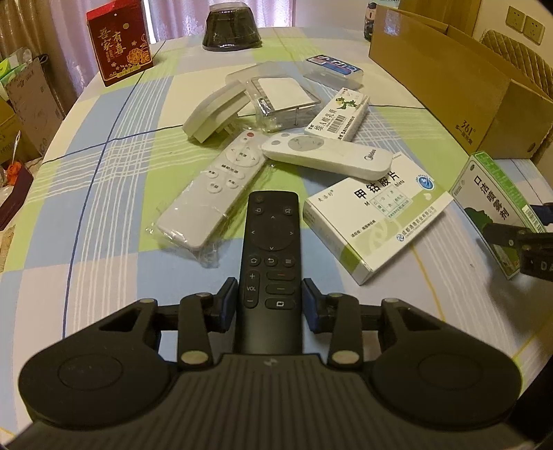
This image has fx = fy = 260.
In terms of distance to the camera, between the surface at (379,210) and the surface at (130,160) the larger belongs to the surface at (130,160).
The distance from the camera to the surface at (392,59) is 37 centimetres.
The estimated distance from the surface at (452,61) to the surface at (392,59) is 16 centimetres.
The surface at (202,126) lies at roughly 23 centimetres from the camera.
